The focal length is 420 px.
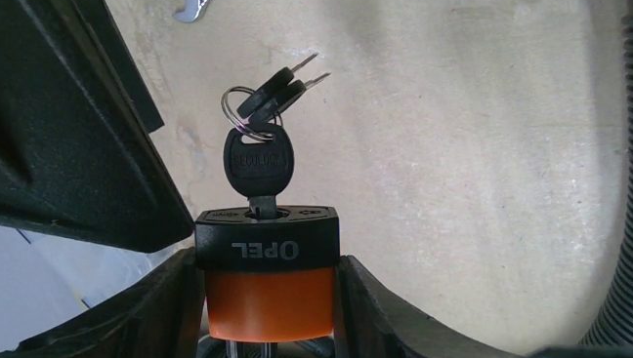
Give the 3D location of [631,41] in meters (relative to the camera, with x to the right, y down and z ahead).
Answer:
(0.125, -0.055, 0.175)

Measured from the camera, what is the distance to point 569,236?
23.9cm

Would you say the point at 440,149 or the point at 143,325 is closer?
the point at 143,325

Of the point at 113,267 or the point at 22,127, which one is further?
the point at 113,267

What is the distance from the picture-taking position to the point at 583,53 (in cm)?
20.6

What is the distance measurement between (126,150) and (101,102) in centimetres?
1.1

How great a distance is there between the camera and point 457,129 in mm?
245

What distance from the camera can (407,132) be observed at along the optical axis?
0.26 m

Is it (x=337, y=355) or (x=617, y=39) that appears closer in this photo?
(x=337, y=355)

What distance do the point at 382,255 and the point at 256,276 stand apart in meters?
0.19

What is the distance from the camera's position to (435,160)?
25.8cm

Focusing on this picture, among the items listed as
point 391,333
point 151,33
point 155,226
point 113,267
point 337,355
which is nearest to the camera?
point 391,333

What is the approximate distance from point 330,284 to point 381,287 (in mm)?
31

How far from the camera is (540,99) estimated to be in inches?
8.69

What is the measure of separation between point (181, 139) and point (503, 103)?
24.5 centimetres

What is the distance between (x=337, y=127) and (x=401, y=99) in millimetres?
47

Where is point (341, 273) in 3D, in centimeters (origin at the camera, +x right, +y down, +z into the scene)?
(0.7, 2.6, 11.7)

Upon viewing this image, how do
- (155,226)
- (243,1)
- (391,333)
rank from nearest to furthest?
(391,333), (155,226), (243,1)

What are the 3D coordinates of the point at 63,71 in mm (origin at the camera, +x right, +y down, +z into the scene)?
(-45, -19, 71)

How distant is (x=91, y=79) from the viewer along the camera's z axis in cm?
7.4

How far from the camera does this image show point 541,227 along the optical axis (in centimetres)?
24.4

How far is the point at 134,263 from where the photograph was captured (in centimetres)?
38.9

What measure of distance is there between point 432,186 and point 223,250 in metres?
0.17
